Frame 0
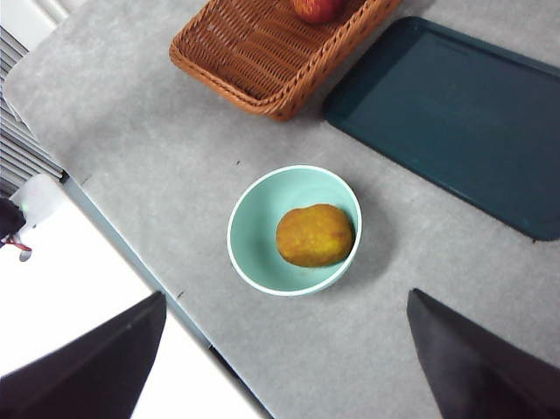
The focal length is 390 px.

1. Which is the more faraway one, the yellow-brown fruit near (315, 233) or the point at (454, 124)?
point at (454, 124)
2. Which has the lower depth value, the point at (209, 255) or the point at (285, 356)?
point at (285, 356)
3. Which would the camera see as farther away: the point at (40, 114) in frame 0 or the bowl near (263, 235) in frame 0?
point at (40, 114) in frame 0
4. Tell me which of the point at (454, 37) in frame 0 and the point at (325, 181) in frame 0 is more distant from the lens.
point at (454, 37) in frame 0
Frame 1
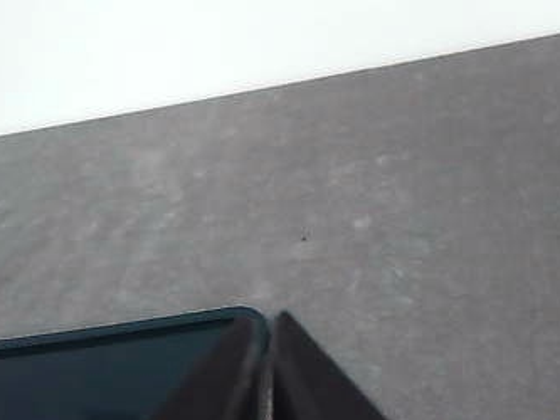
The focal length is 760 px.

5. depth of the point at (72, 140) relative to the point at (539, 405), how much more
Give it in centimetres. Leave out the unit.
40.9
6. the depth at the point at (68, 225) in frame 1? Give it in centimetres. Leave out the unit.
61.0
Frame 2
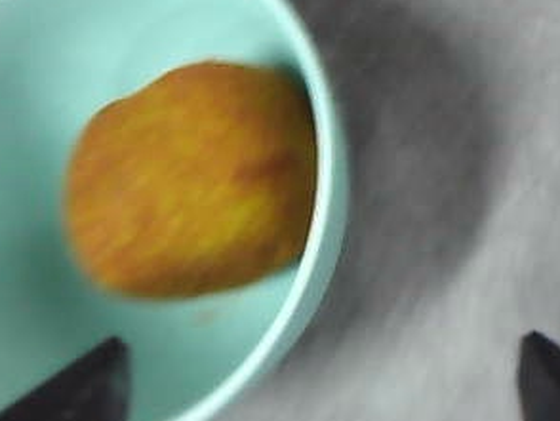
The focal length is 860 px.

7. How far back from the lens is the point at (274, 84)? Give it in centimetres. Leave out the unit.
20.4
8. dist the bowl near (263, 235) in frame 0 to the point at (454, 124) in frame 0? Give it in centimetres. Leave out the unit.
21.9
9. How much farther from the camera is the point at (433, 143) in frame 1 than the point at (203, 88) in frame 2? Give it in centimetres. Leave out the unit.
38.6
